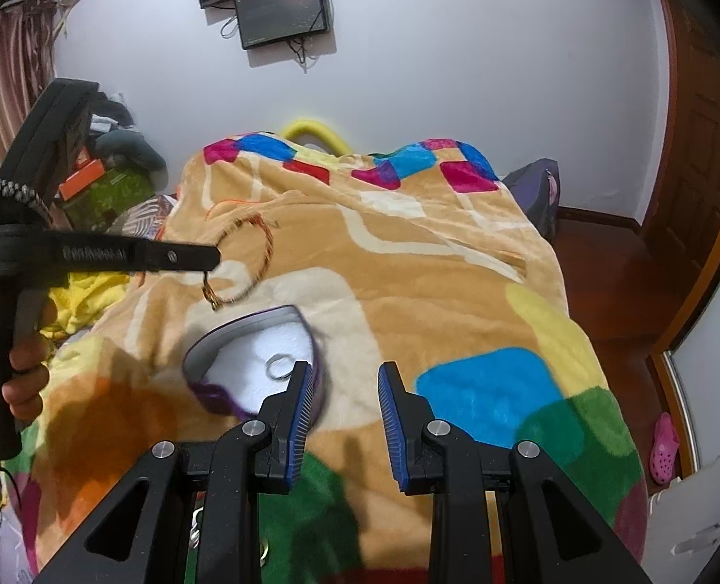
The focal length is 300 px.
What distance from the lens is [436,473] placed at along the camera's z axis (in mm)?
65

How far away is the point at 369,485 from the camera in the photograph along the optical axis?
13.7 cm

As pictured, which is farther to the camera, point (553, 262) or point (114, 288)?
point (114, 288)

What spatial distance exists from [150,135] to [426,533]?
1.979 metres

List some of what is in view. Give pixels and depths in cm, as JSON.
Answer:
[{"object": "purple box", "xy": [234, 336], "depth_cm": 21.9}]

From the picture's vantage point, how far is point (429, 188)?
1.980ft

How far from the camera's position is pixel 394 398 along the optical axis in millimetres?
94

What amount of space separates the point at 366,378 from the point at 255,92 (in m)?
1.470

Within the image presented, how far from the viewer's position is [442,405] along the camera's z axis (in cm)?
17.9

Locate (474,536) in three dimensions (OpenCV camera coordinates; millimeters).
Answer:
(24, 49, 42)

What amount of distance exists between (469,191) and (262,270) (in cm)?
46.6

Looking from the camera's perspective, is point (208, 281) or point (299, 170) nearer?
point (208, 281)

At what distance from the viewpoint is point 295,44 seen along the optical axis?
3.174 feet

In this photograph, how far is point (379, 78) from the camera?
108.8cm

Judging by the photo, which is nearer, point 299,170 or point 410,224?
point 410,224

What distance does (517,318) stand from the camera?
0.223m

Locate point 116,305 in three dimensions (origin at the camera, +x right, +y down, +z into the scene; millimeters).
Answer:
(-334, 17, 313)

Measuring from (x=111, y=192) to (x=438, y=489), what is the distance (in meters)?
1.799
